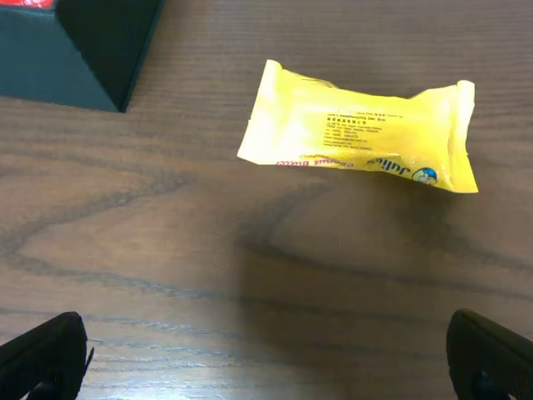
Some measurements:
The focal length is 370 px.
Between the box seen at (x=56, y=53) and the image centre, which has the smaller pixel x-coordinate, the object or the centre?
the object
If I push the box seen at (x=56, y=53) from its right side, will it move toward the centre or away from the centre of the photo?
away from the centre
